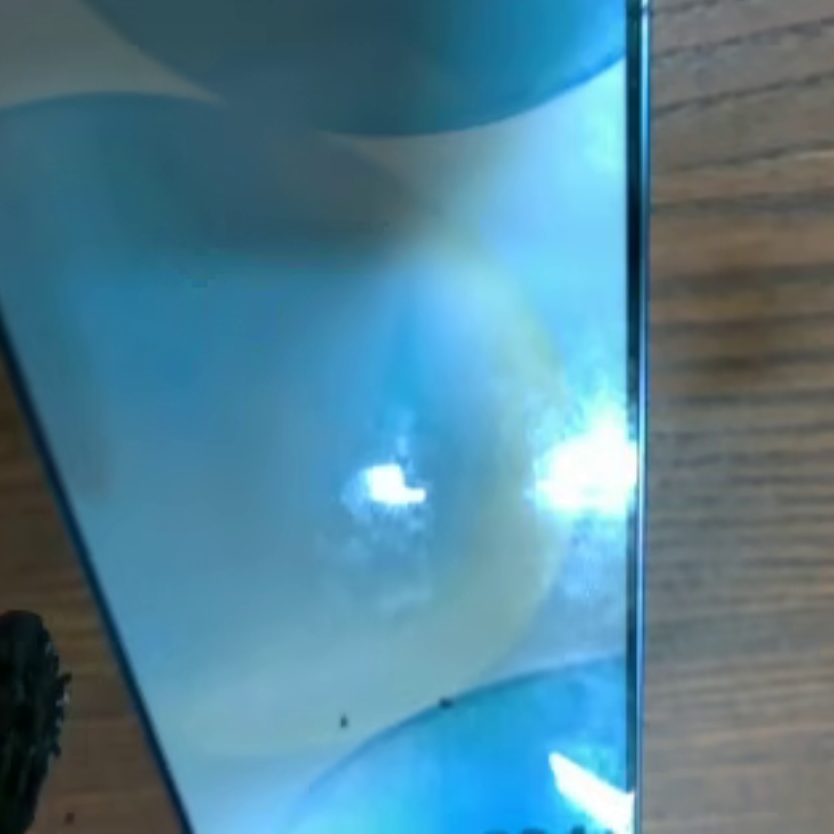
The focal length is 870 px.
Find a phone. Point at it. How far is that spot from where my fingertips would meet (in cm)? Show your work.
Where the fingertips would meet: pixel (472, 663), depth: about 9.5 cm
Phone: pixel (281, 113), depth: about 8.8 cm
Ahead = object depth - fingertip depth = 8.8 - 9.5 = -0.7 cm
Right of the fingertips: about -1.9 cm
Down from the fingertips: about -5.8 cm
Total distance = sqrt(ahead^2 + right^2 + down^2) = sqrt((-0.7)^2 + (-1.9)^2 + (-5.8)^2) = 6.1 cm
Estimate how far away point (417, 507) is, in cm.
11.2
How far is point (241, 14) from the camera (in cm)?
8.4
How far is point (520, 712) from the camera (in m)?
0.131
